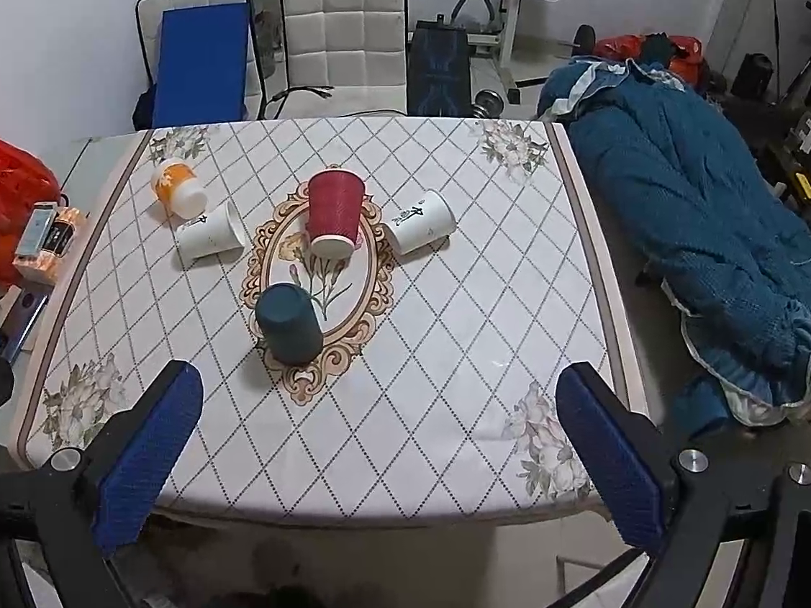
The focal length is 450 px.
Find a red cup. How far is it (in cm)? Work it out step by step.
Pixel: (334, 191)
Opposite edges: (333, 259), (337, 169)
Span in the image = √((337 − 333)² + (259 − 169)²) = 90 px
Real span ≈ 13.2 cm
Distance = focal length × real span / span in the image = 450 × 13.2 / 90 = 66.0 cm
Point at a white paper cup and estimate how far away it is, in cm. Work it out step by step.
Pixel: (422, 223)
Opposite edges: (388, 240), (449, 207)
Span in the image = √((449 − 388)² + (240 − 207)²) = 69 px
Real span ≈ 10.0 cm
Distance = focal length × real span / span in the image = 450 × 10.0 / 69 = 65.2 cm
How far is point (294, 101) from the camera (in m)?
1.435
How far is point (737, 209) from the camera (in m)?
1.130
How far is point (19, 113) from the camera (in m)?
0.771
